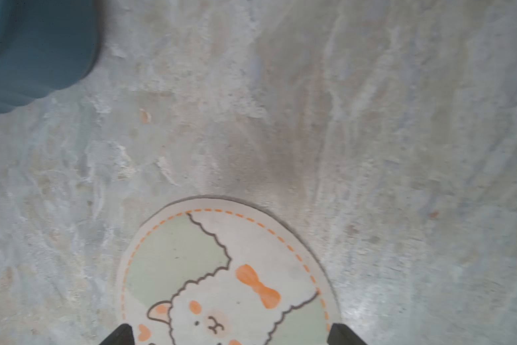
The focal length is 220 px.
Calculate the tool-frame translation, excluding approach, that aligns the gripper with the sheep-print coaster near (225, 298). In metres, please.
left 0.006, then down 0.050
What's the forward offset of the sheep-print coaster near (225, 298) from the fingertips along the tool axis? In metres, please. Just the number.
0.059
